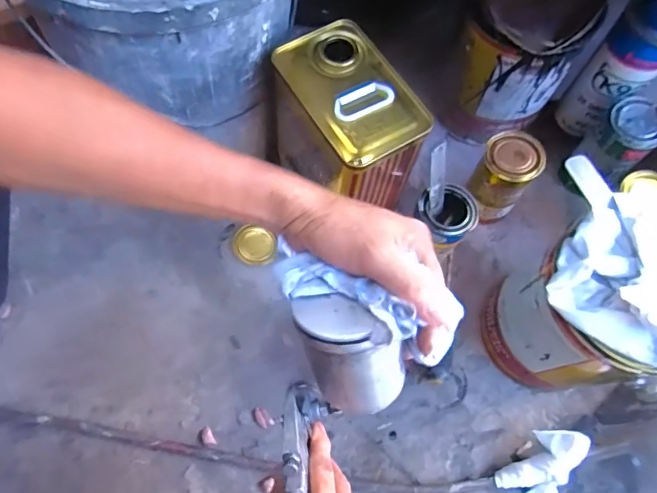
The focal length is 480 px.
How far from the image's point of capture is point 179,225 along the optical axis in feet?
2.27

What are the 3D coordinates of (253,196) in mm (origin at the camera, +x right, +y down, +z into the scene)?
(-53, -35, 333)

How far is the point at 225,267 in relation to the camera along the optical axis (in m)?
0.67

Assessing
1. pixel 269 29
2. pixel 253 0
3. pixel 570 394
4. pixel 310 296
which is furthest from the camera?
pixel 570 394

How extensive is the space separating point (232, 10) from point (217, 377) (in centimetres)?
43.3

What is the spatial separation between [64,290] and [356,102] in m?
0.47

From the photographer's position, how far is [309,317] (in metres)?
0.33

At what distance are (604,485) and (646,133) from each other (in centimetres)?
43.4

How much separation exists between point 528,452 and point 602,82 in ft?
1.61

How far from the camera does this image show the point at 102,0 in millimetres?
382

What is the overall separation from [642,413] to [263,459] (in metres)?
0.46

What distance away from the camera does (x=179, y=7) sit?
395 mm

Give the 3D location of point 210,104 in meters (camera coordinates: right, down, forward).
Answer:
(-0.130, -0.154, 0.523)

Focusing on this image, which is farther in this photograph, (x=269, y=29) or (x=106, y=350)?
(x=106, y=350)

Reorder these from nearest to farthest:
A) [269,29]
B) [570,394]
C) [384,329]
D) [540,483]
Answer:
[384,329] < [269,29] < [540,483] < [570,394]

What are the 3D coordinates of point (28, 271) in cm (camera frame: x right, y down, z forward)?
(-41.9, 3.5, 64.6)

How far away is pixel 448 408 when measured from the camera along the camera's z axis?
0.62 metres

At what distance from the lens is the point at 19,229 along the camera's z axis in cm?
67.4

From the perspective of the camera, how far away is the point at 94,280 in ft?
2.15

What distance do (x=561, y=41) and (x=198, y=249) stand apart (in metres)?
0.52

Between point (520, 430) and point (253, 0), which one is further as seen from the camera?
point (520, 430)

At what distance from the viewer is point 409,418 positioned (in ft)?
2.02
